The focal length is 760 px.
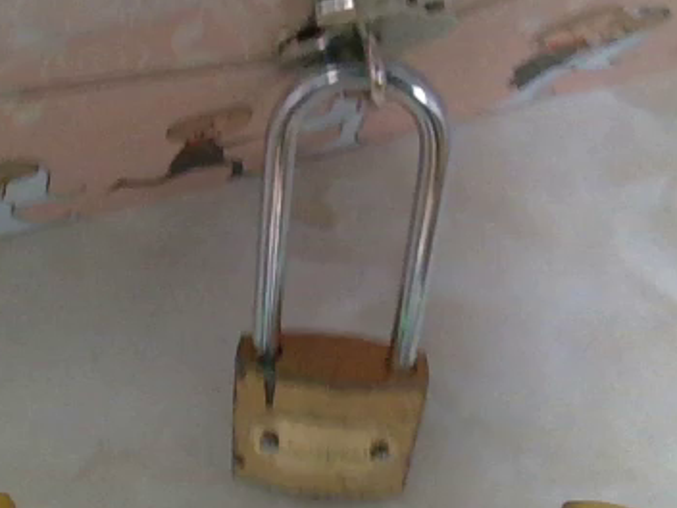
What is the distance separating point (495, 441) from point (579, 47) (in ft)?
0.229

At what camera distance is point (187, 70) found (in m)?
0.092

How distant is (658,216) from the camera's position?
0.497 feet

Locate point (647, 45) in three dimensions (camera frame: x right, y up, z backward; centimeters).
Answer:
(5.4, 3.6, -13.6)

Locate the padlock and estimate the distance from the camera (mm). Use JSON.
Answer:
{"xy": [329, 412], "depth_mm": 117}

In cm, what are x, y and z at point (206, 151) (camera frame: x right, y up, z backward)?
(-2.2, 1.7, -12.2)

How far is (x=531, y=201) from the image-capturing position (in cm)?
15.0

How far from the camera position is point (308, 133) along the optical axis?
129mm

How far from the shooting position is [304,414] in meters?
0.118

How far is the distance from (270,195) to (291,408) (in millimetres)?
35

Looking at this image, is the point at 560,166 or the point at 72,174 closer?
the point at 72,174

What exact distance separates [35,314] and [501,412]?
0.088 metres

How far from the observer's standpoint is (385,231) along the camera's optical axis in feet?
0.478

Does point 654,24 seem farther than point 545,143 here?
No

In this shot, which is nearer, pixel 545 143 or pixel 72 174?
pixel 72 174

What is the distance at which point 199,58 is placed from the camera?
0.090m

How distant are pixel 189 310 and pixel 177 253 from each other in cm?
1.1

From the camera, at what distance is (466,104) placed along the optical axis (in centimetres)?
14.0
